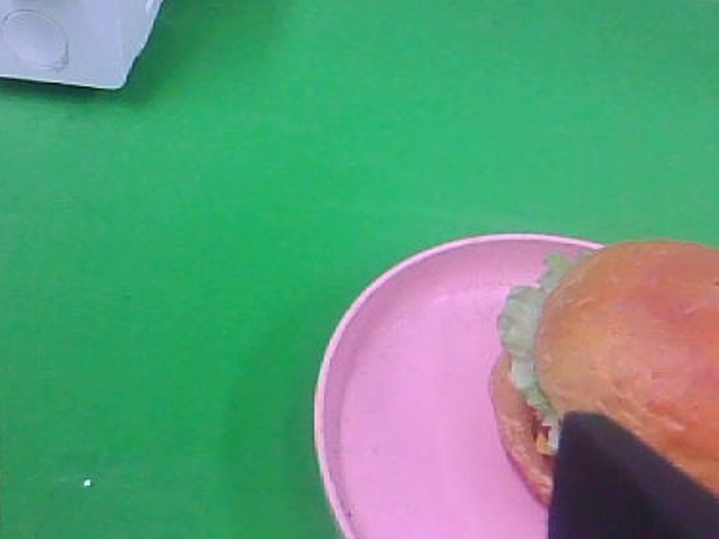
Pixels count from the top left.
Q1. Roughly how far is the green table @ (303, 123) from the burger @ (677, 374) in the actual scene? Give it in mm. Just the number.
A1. 260

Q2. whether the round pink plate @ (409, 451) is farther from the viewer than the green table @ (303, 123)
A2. no

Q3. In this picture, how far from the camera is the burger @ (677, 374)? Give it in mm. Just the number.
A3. 323

